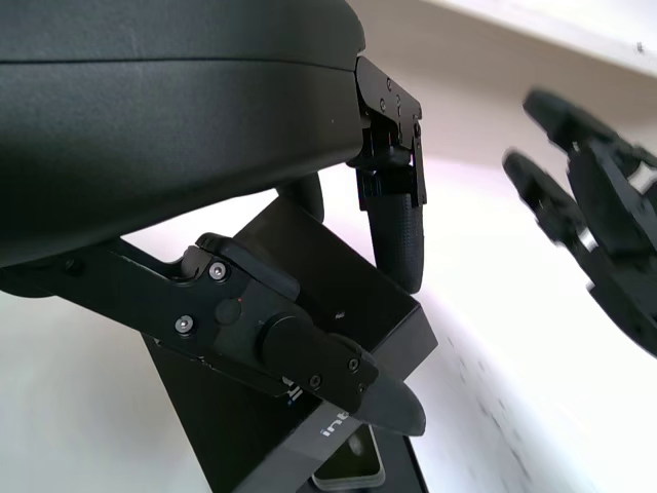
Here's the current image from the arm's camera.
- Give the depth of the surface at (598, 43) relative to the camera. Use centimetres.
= 21.5
